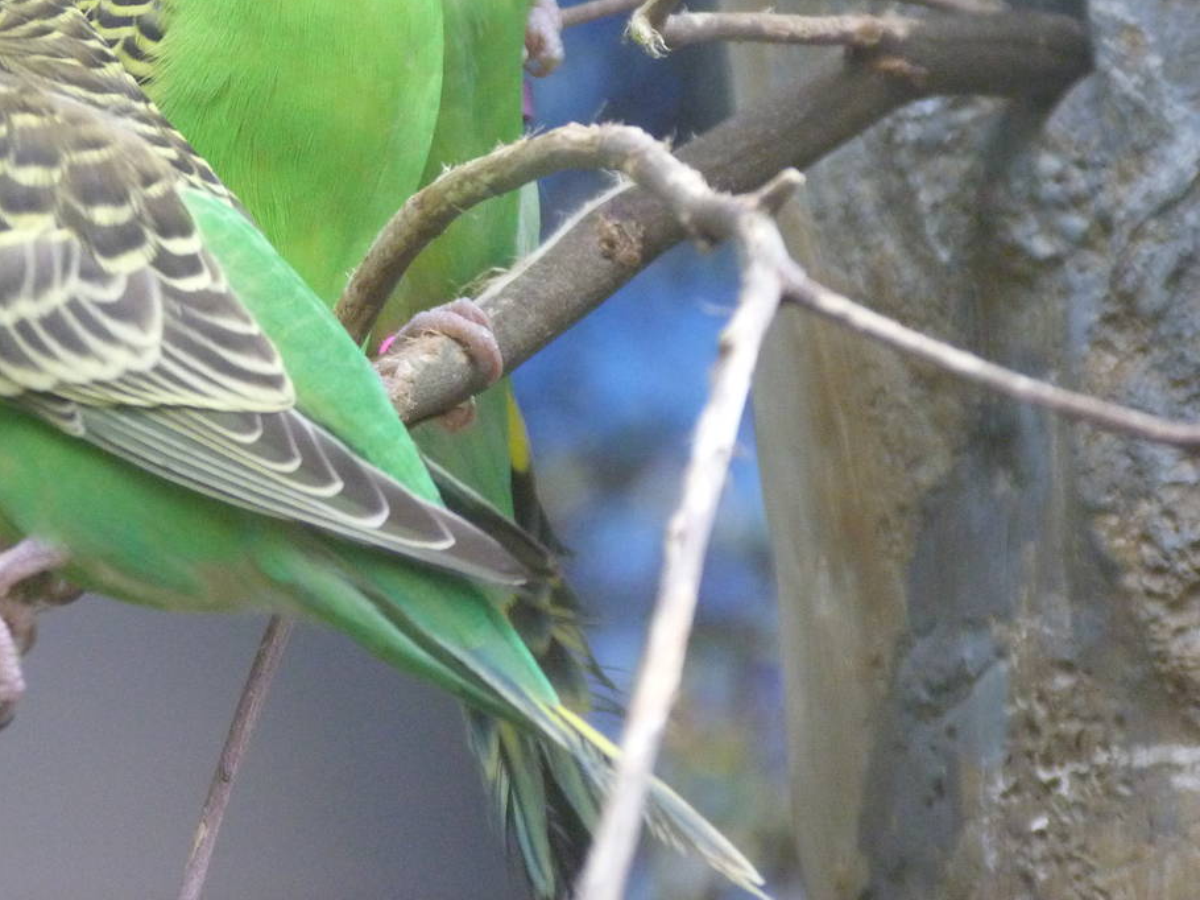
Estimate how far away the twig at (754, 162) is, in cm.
204.5
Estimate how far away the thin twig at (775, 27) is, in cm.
207.0
